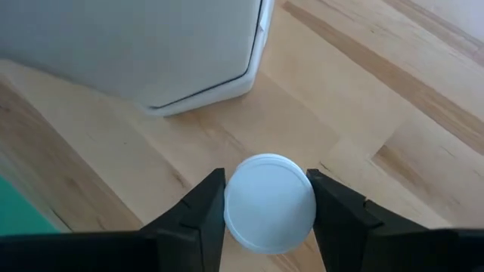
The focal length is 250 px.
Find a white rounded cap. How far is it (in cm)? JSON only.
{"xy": [269, 214], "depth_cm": 9.1}
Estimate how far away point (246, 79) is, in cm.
14.9
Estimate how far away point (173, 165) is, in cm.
17.4
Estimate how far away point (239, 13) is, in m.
0.09
